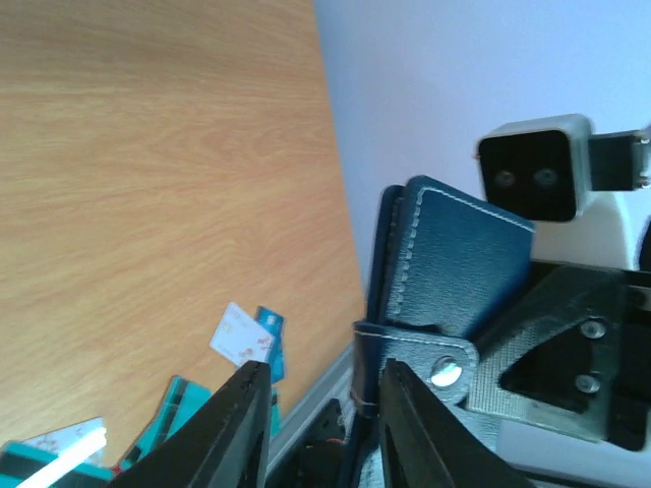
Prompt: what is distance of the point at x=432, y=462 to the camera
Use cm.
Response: 5.8 centimetres

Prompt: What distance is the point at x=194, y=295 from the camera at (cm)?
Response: 39.2 centimetres

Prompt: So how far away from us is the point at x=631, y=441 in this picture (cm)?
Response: 14.8 centimetres

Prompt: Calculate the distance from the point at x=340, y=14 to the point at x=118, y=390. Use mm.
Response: 608 millimetres

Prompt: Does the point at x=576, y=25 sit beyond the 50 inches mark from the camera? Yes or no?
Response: no

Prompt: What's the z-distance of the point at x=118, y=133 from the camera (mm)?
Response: 332 millimetres

